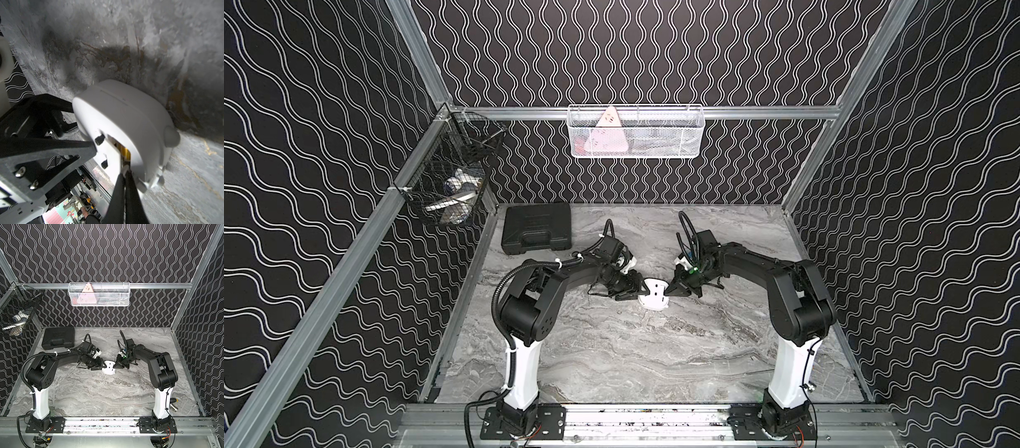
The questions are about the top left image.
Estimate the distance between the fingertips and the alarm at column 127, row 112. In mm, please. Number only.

51

